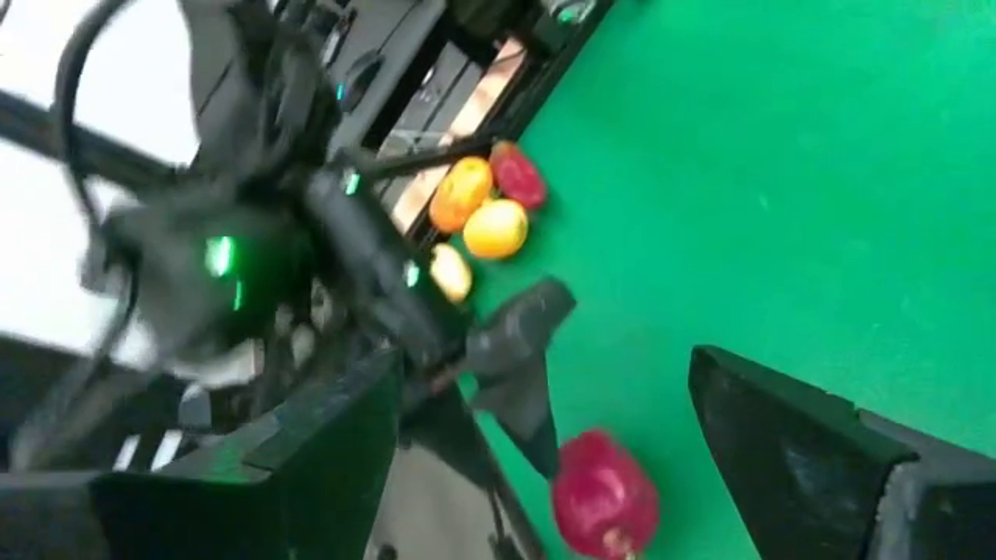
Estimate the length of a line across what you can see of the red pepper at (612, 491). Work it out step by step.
Real size ≈ 6.4 cm
Opposite edges: (559, 527), (643, 471)
Size in pixels = √((643 − 559)² + (527 − 471)²) = 101 px
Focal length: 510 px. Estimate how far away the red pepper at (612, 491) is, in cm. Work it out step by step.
Depth = focal length × real size ÷ size in pixels = 510 × 6.4 ÷ 101 = 32.3 cm
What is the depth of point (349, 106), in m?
1.009
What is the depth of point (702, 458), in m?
0.340
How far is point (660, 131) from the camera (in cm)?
47.7
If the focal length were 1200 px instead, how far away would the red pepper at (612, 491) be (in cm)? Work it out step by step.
Depth = focal length × real size ÷ size in pixels = 1200 × 6.4 ÷ 101 = 76.0 cm
